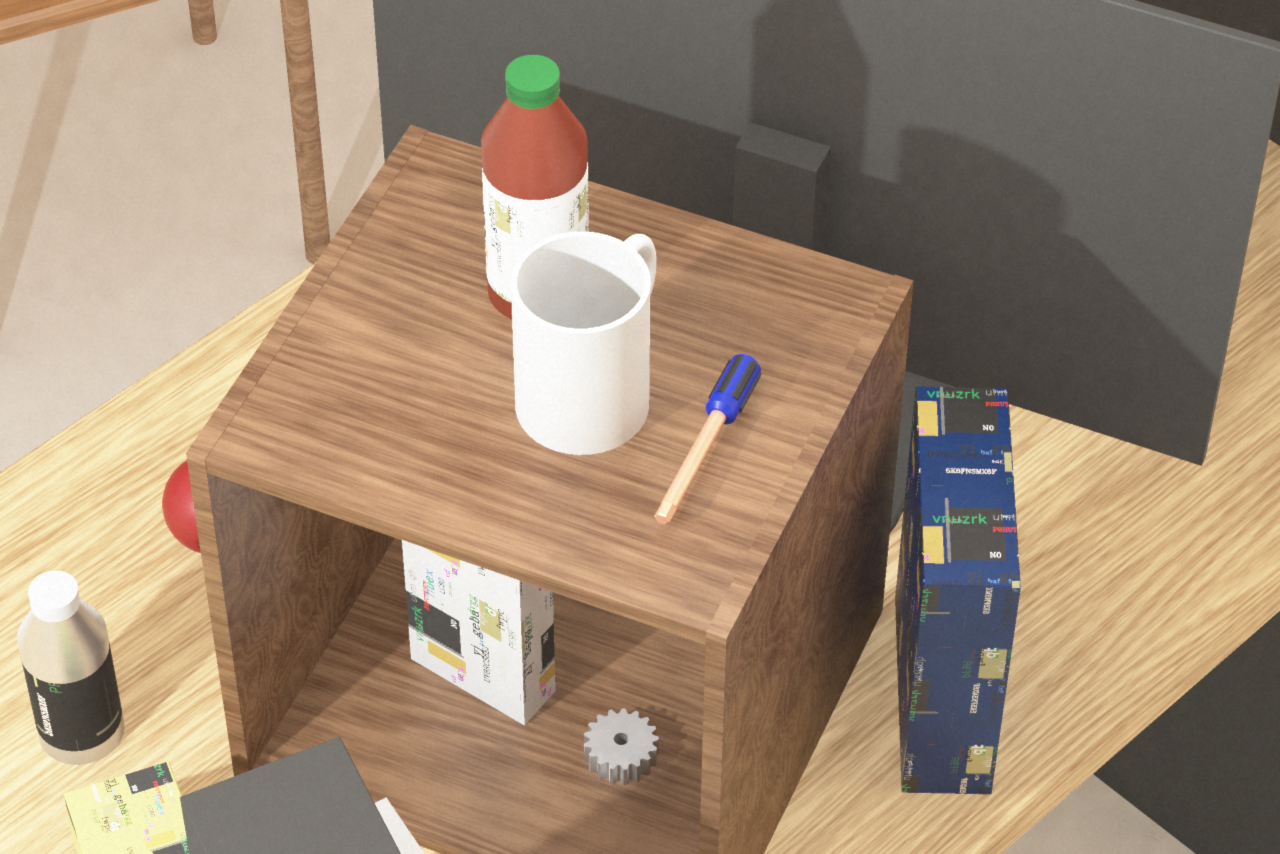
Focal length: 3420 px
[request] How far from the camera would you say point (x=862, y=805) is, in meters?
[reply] 2.17
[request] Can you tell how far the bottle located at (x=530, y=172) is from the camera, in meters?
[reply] 1.92
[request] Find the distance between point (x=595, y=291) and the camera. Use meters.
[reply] 1.95
